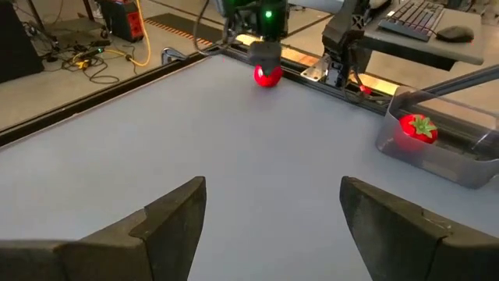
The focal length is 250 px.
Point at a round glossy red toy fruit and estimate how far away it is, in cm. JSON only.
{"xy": [267, 81], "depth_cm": 61.8}
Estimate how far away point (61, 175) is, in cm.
39.7
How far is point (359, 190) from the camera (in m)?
0.09
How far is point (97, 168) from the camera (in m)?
0.41
